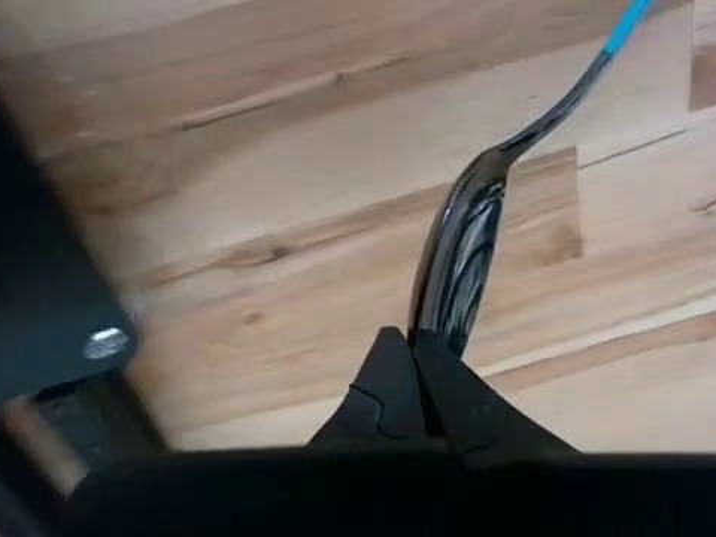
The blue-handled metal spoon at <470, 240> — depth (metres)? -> Roughly 0.114 metres
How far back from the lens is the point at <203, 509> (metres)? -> Roughly 0.036 metres
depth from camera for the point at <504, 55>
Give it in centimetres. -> Roughly 14.5 centimetres
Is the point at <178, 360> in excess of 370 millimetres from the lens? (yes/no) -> No
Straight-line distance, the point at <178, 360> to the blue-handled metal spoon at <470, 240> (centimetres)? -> Roughly 12.7 centimetres
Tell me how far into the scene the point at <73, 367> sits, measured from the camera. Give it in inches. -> Roughly 6.1 inches
